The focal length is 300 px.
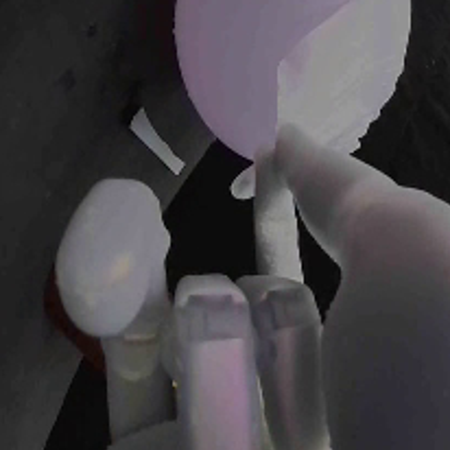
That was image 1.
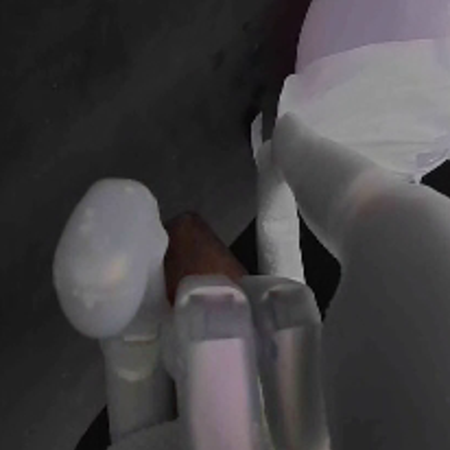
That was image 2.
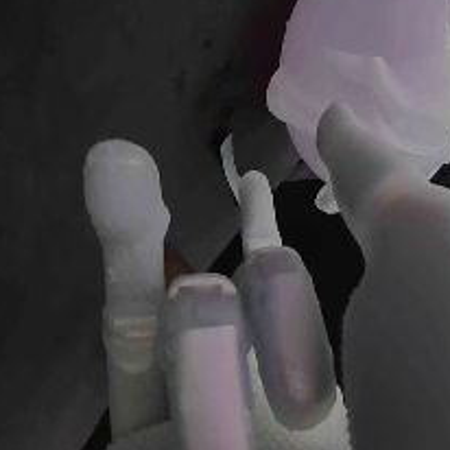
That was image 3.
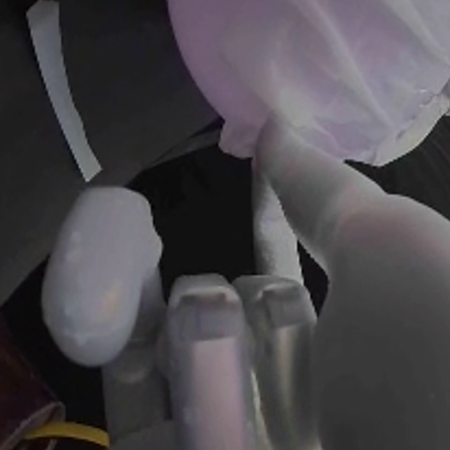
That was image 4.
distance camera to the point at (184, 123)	31.0 cm.
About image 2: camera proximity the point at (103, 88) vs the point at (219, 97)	The point at (103, 88).
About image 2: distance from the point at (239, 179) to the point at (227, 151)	4.9 cm.
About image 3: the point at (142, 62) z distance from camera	15.8 cm.
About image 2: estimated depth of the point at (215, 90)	21.3 cm.
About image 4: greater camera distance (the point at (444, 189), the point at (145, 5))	The point at (444, 189).
